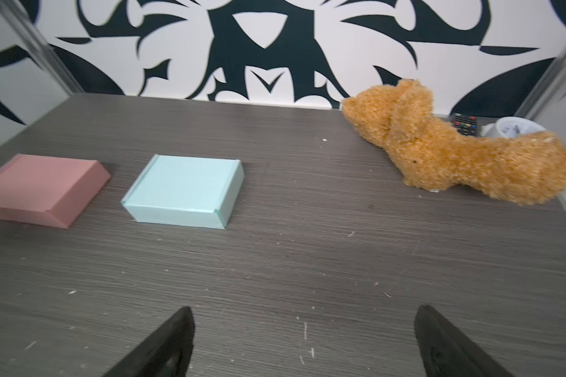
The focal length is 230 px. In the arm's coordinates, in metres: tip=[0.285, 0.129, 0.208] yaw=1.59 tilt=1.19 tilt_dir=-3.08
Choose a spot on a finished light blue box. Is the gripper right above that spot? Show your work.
Finished light blue box: pixel (185, 190)
Spot straight below the gripper: (320, 367)
Error right in the picture ≈ -0.197 m
Error up in the picture ≈ 0.205 m
Picture right, in the arm's axes = (cos(yaw), sin(yaw)) = (cos(1.59), sin(1.59)) = (-0.019, 1.000)
Picture up, in the arm's axes = (-sin(yaw), cos(yaw)) = (-1.000, -0.019)
Move = error right × picture right + error up × picture up = -0.197 × (-0.019, 1.000) + 0.205 × (-1.000, -0.019) = (-0.201, -0.201) m
Target = tip + move = (0.285, 0.129) + (-0.201, -0.201) = (0.084, -0.072) m
Length of the move = √((-0.201)² + (-0.201)²) = 0.284 m
Lined up (within 0.02 m)? 0.284 ≥ 0.02, so no
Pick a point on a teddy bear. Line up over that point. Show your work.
Teddy bear: pixel (522, 170)
Spot straight below the gripper: (320, 367)
Error right in the picture ≈ 0.220 m
Error up in the picture ≈ 0.143 m
Picture right, in the arm's axes = (cos(yaw), sin(yaw)) = (cos(1.59), sin(1.59)) = (-0.019, 1.000)
Picture up, in the arm's axes = (-sin(yaw), cos(yaw)) = (-1.000, -0.019)
Move = error right × picture right + error up × picture up = 0.220 × (-0.019, 1.000) + 0.143 × (-1.000, -0.019) = (-0.147, 0.217) m
Target = tip + move = (0.285, 0.129) + (-0.147, 0.217) = (0.138, 0.346) m
Length of the move = √((-0.147)² + 0.217²) = 0.262 m
Lined up already (within 0.02 m)? 0.262 ≥ 0.02, so no
